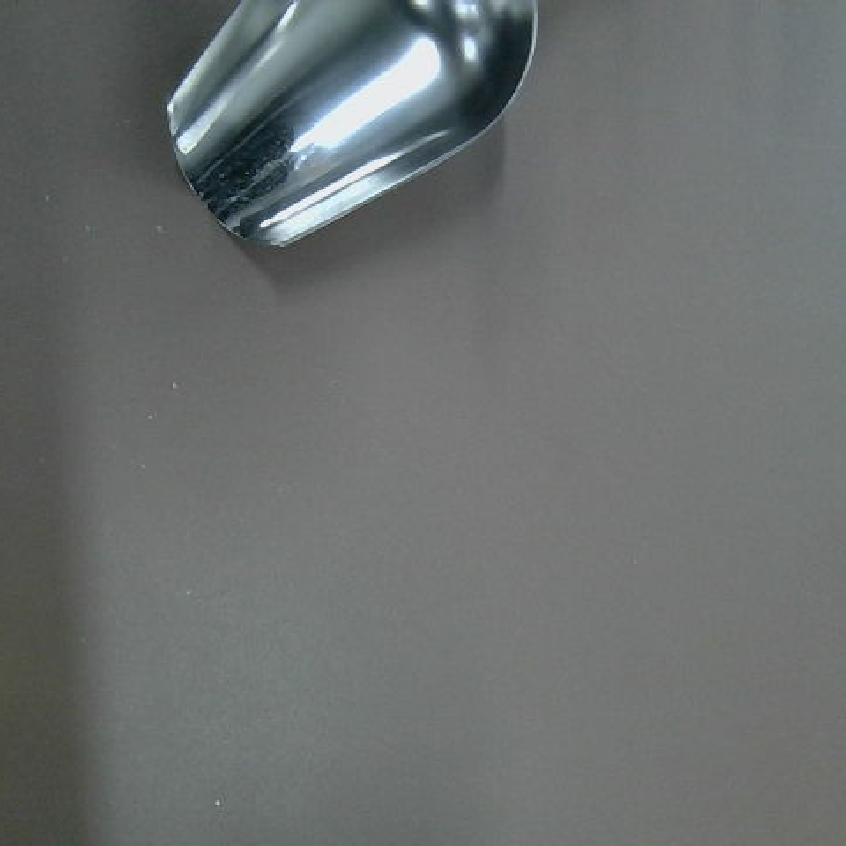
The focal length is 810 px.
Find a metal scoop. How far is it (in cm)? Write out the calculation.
Position in the image: (346, 106)
Edges: (168, 123), (492, 123)
Size in pixels = 492 - 168 = 324 px
Physical size: about 12.4 cm
Distance from the camera = focal length * physical size / size in pixels = 810 * 12.4 / 324 = 31.0 cm
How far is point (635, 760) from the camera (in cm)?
38.2
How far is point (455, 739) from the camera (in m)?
0.367
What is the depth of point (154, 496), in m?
0.337
